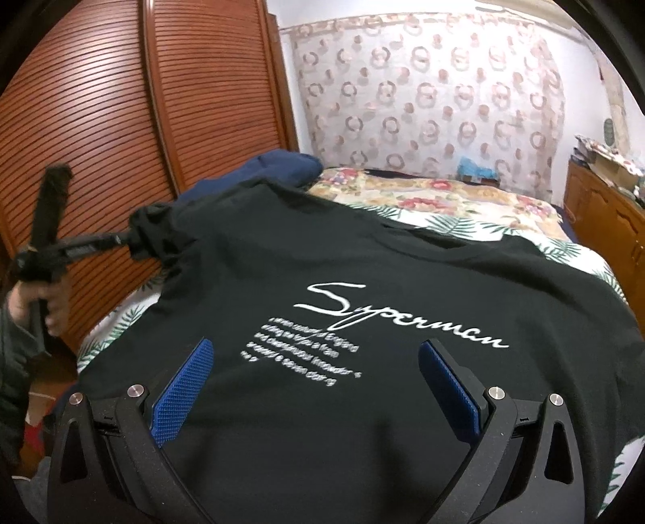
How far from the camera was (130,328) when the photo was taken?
22.7 cm

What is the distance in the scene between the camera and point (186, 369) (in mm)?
82

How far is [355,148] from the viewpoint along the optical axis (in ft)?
6.475

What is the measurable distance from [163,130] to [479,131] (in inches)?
78.81

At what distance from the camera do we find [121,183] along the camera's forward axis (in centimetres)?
60.0

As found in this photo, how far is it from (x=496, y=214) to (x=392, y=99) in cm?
130.2

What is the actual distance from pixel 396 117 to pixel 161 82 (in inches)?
66.94

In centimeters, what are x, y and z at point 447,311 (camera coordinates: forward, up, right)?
(18.9, -3.7, 11.3)

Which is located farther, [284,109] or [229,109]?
[284,109]

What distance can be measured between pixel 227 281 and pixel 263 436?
0.569 ft

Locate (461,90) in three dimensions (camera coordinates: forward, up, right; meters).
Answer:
(1.260, 1.330, 1.098)

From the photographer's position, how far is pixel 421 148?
1.700m

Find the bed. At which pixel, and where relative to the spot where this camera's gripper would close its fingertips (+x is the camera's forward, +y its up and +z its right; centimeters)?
[463, 202], offset (87.8, 35.0, 70.6)

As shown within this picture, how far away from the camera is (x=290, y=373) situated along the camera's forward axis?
0.555 ft

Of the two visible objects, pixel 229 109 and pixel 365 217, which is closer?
pixel 365 217

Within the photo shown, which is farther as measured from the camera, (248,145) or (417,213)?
(248,145)

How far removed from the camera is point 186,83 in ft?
2.135

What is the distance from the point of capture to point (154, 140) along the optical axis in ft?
2.166
